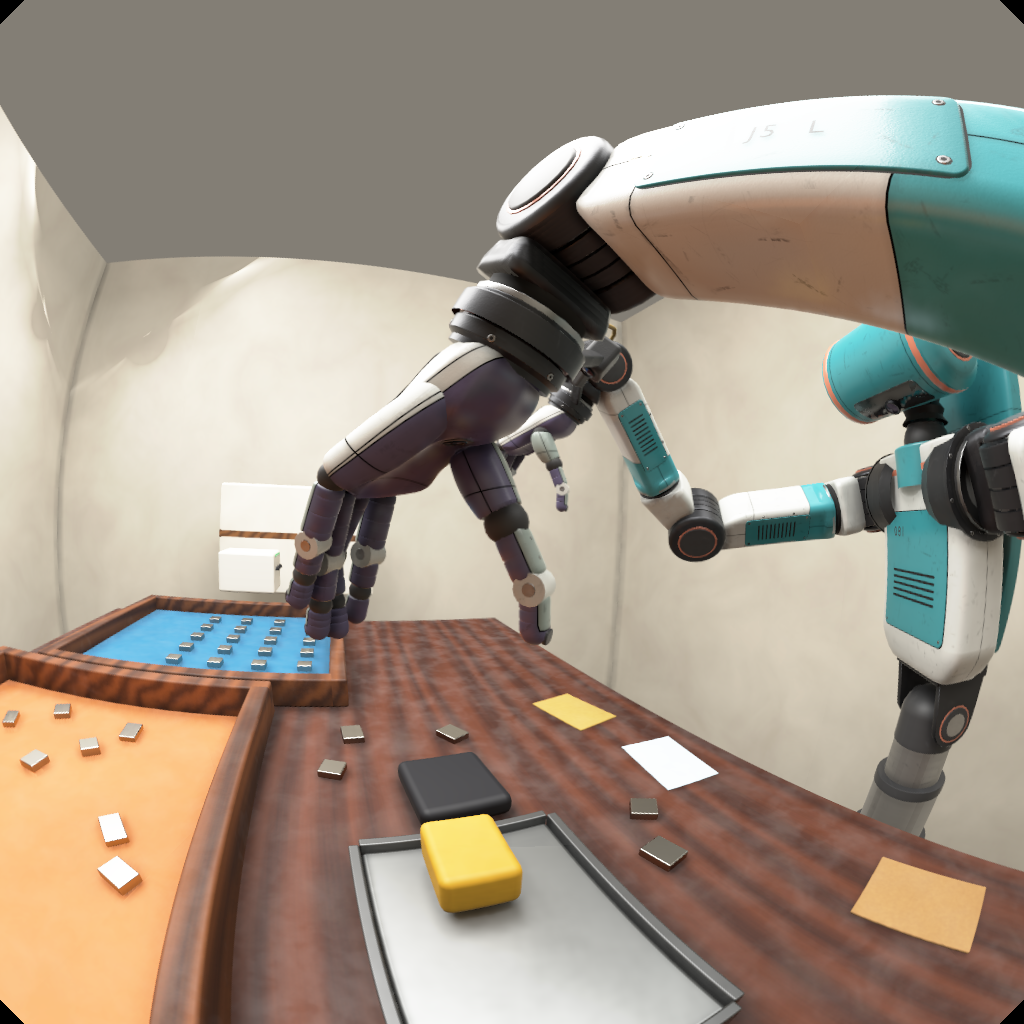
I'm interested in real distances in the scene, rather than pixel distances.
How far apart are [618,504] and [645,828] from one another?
2248 mm

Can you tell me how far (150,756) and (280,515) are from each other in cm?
118.2

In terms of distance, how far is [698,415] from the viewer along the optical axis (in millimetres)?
1942

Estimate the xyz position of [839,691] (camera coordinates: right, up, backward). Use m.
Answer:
(1.208, -0.662, -1.148)

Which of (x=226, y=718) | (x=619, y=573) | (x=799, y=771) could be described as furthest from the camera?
(x=619, y=573)

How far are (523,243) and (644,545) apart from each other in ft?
7.53

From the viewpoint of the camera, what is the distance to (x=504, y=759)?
0.49 meters

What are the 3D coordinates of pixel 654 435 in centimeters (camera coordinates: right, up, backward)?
(20.4, 11.0, -58.2)

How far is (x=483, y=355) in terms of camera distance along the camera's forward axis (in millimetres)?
161

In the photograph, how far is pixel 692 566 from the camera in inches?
76.92

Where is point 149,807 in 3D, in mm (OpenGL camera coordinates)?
(-364, -297, -241)

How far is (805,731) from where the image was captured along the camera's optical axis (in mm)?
1245

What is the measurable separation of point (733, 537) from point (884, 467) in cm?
27.4

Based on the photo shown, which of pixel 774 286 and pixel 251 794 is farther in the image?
pixel 251 794

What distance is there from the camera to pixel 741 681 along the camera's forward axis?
1.59m

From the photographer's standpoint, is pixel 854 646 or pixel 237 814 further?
pixel 854 646

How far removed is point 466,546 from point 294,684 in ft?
5.16

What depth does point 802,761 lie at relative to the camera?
1220mm

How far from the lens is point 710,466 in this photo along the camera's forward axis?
73.62 inches

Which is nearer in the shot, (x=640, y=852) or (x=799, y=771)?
(x=640, y=852)

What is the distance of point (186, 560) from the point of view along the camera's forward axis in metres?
1.58

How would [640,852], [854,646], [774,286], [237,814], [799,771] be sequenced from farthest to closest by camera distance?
[799,771]
[854,646]
[640,852]
[237,814]
[774,286]

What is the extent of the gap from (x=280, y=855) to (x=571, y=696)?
545 mm
